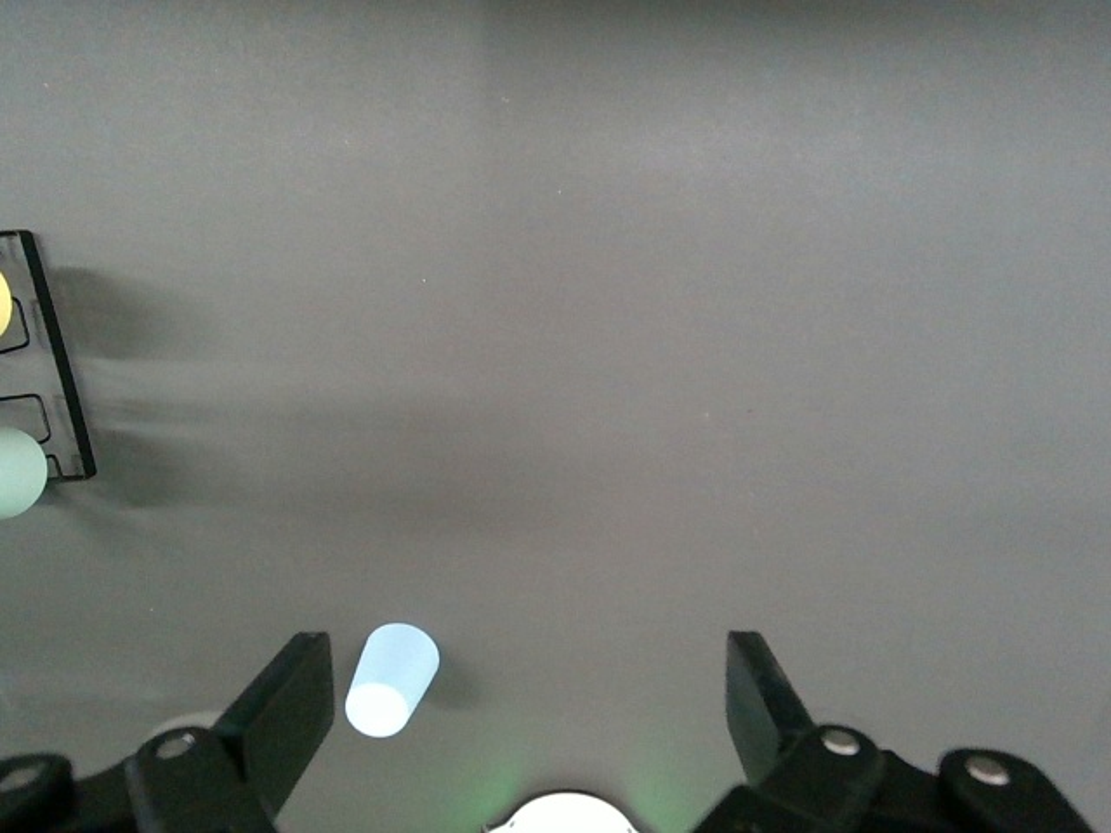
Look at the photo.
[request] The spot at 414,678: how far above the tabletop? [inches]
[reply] 2
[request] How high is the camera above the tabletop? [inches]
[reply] 23
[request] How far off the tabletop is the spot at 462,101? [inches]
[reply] 0
